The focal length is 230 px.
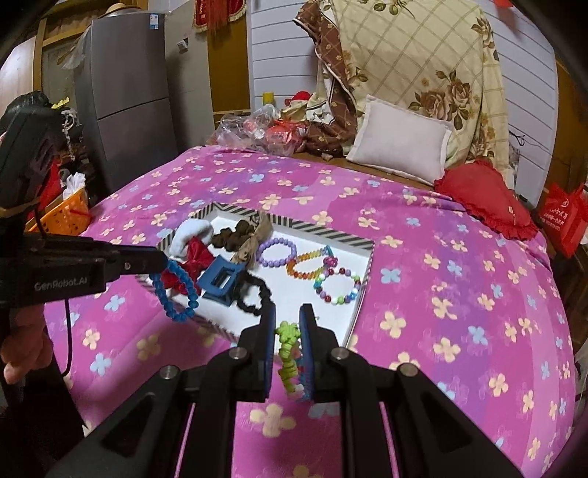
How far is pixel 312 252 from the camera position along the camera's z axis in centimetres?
36.5

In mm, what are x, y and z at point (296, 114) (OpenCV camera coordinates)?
(60, -676, 959)

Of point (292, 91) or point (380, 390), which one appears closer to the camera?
point (380, 390)

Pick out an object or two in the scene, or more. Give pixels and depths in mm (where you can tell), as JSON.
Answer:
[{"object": "striped tray", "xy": [323, 232], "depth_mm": 374}, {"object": "grey fridge", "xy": [125, 95], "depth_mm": 834}, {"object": "orange basket", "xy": [62, 213]}, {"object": "green twisty bracelet", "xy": [288, 353]}]

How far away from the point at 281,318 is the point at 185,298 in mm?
145

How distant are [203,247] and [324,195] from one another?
0.995 feet

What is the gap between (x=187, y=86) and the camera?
1295 millimetres

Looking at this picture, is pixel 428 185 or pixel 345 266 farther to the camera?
pixel 428 185

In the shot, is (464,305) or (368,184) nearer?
(464,305)

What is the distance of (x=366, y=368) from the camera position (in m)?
0.067

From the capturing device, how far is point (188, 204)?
52.9cm

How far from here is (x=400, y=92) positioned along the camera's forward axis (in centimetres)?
71.9

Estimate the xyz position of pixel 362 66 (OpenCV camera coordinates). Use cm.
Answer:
(35.2, -82.3, 69.9)

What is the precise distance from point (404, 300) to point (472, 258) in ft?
0.765

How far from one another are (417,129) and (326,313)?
0.894 meters

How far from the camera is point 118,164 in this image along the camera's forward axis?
1.016 m

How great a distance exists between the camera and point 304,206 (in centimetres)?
47.8

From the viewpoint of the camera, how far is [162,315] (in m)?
0.283
